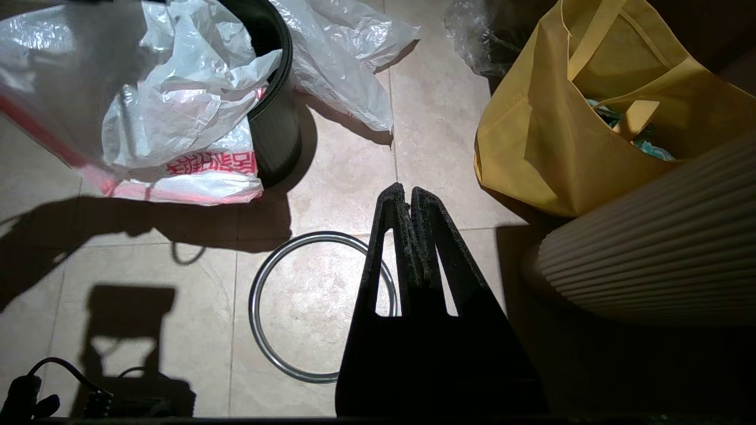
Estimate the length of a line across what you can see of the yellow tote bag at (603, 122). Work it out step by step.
Actual size ≈ 30.2 cm
Edges: (531, 204), (677, 40)
Size in the image = √((677 - 531)² + (204 - 40)²) = 220 px
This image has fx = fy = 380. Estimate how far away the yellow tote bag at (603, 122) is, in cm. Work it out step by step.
Depth = focal length × actual size / size in the image = 380 × 30.2 / 220 = 52.2 cm
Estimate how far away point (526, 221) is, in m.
0.732
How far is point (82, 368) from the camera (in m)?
0.631
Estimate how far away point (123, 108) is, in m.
0.423
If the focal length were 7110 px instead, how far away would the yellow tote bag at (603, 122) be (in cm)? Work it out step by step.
Depth = focal length × actual size / size in the image = 7110 × 30.2 / 220 = 976.0 cm
